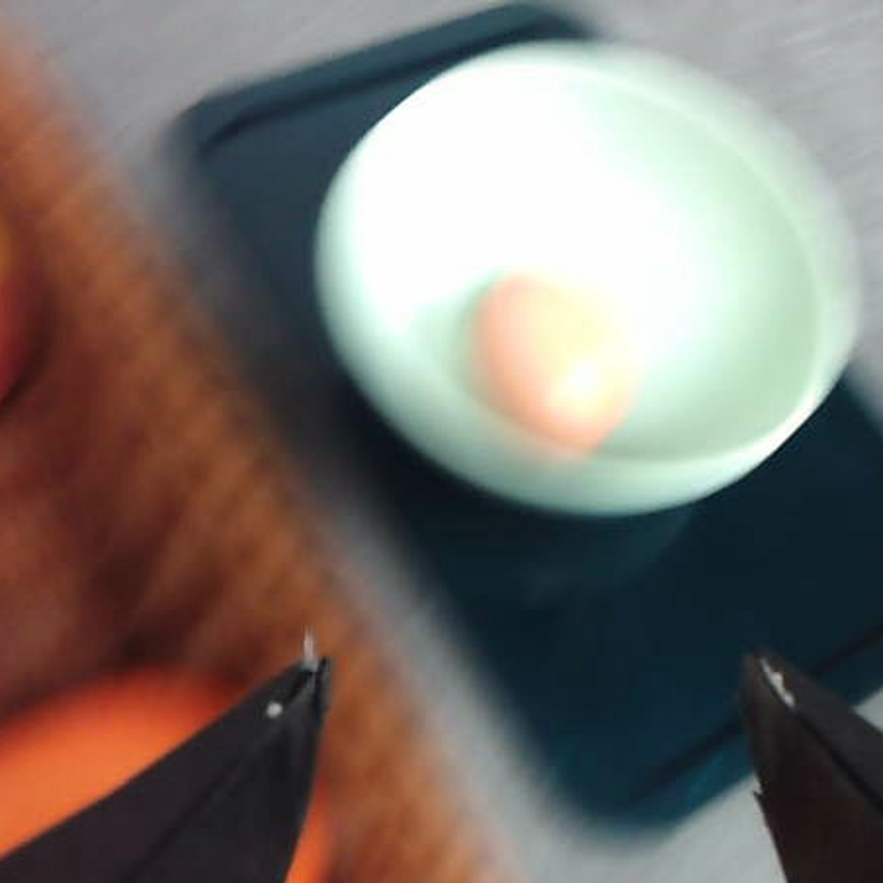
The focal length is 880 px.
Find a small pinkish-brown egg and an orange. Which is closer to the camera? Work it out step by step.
Small pinkish-brown egg: at (555, 360), depth ≈ 25.8 cm
Orange: at (71, 751), depth ≈ 16.6 cm
Comparison: 16.6 < 25.8
Answer: orange
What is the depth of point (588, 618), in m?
0.259
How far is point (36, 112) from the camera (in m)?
0.218
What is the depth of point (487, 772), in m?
0.240
